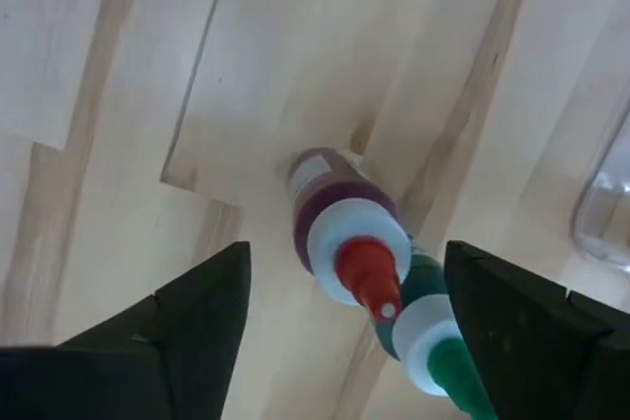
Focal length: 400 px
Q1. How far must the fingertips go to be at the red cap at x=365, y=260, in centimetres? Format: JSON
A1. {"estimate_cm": 1.3}

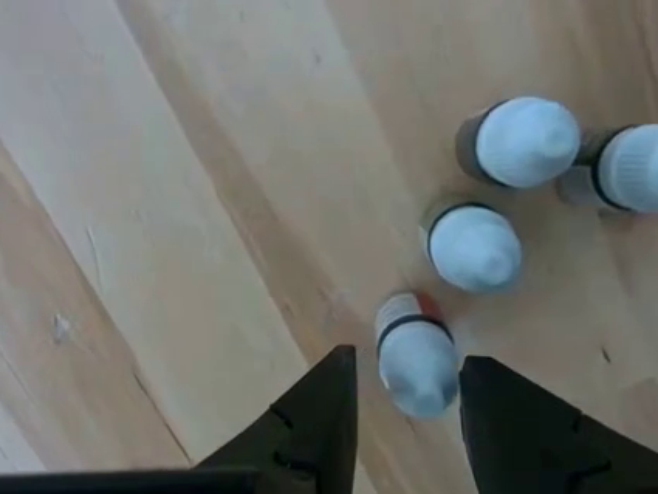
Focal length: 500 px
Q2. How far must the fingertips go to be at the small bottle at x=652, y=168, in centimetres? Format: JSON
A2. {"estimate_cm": 6.1}

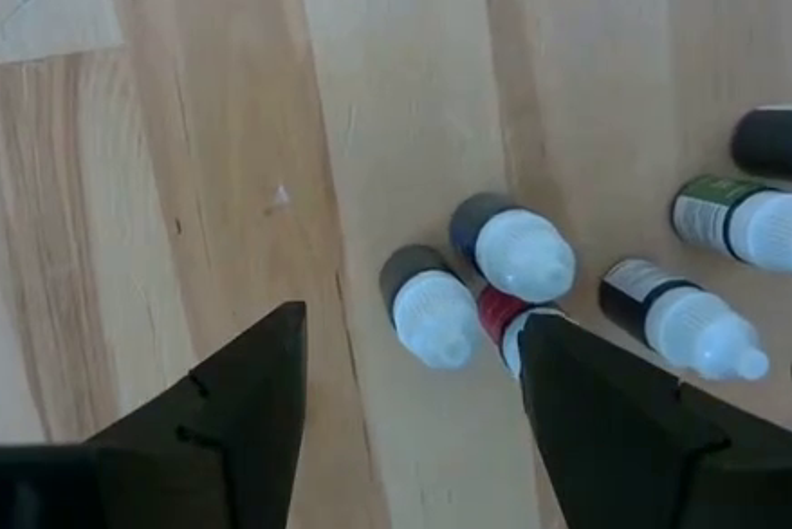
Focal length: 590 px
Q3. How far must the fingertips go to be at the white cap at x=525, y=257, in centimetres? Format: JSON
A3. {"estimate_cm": 2.5}

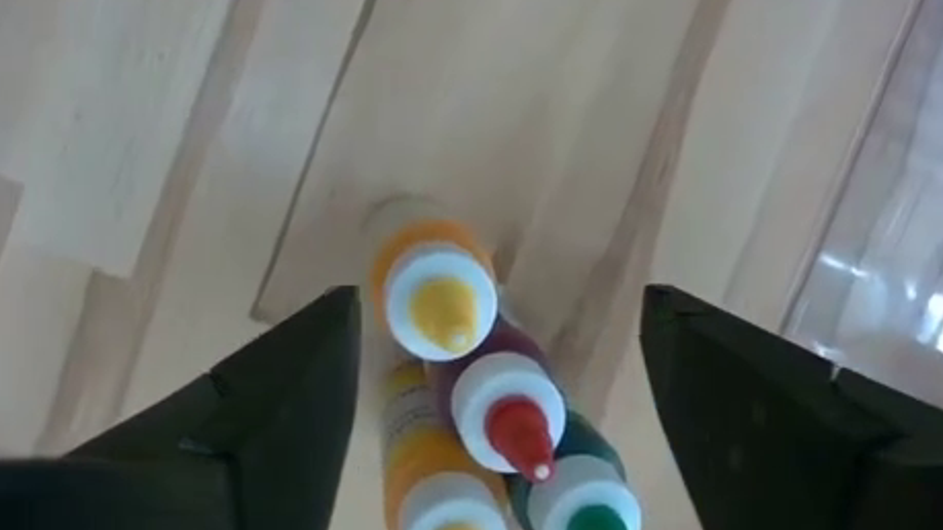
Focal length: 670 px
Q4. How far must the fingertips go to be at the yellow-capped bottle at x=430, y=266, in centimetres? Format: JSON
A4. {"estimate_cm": 5.2}

